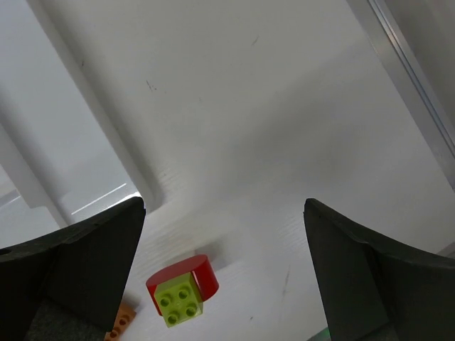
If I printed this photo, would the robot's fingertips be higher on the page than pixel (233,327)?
yes

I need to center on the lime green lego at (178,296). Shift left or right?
left

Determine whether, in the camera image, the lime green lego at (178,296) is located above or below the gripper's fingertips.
below

